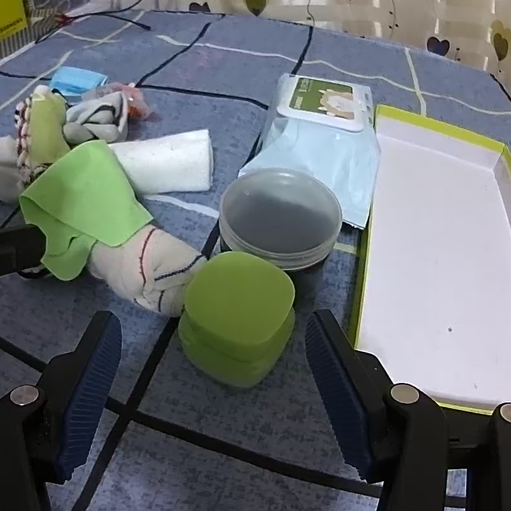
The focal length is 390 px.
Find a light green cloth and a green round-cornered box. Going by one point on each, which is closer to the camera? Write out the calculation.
Light green cloth: at (84, 202), depth ≈ 23.4 cm
Green round-cornered box: at (234, 328), depth ≈ 16.6 cm
Compare the depths: 16.6 < 23.4
Answer: green round-cornered box
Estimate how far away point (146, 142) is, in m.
0.299
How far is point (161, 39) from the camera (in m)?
0.545
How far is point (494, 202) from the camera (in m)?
0.299
